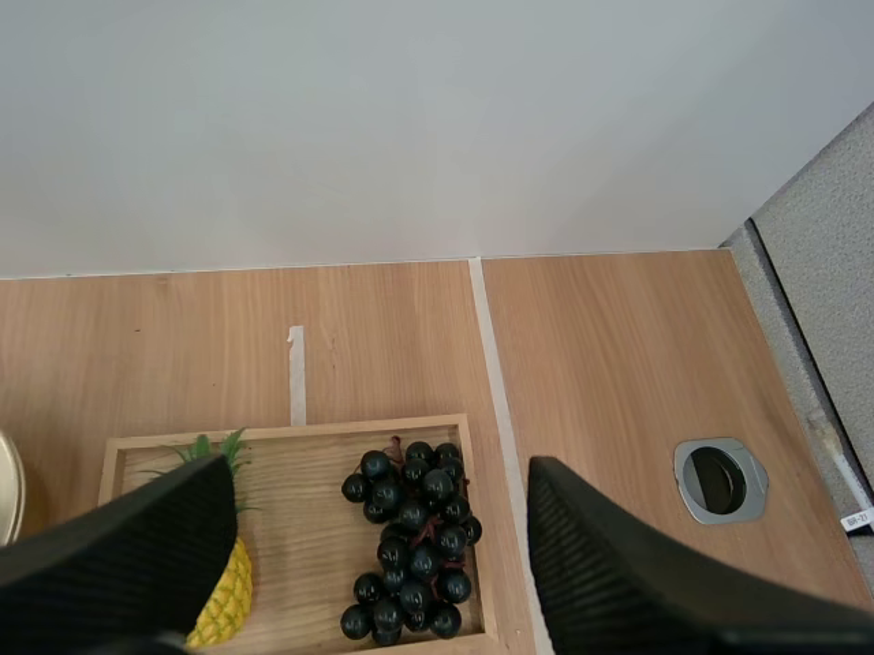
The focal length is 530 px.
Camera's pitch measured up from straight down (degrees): 26
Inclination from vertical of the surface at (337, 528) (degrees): 89
